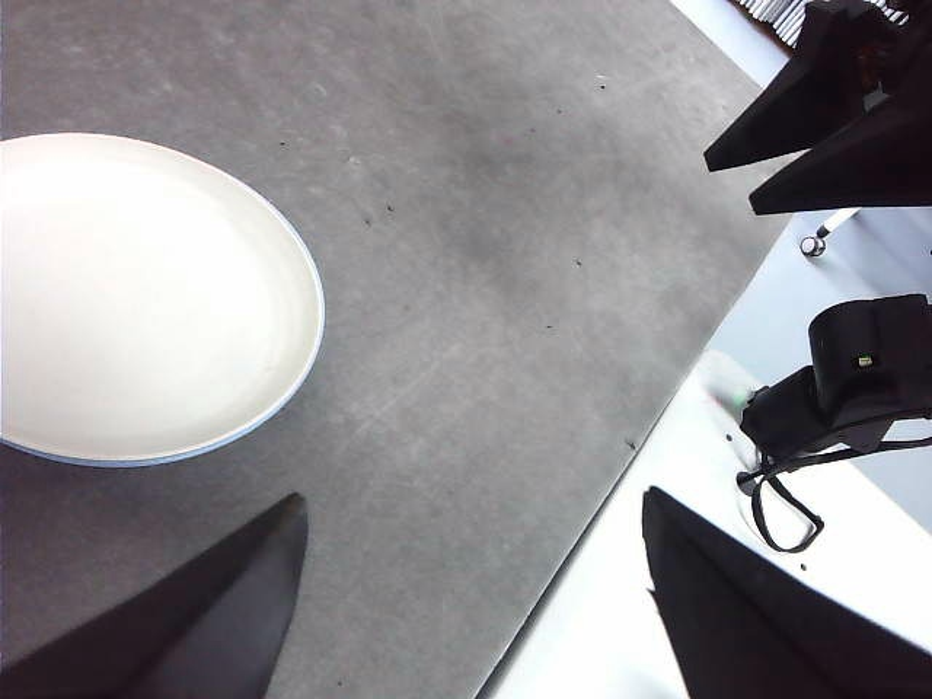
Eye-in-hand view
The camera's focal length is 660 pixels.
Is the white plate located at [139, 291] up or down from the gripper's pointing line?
Down
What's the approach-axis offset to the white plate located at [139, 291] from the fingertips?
0.242 m
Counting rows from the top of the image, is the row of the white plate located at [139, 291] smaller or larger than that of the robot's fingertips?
Smaller
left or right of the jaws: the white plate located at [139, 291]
Left
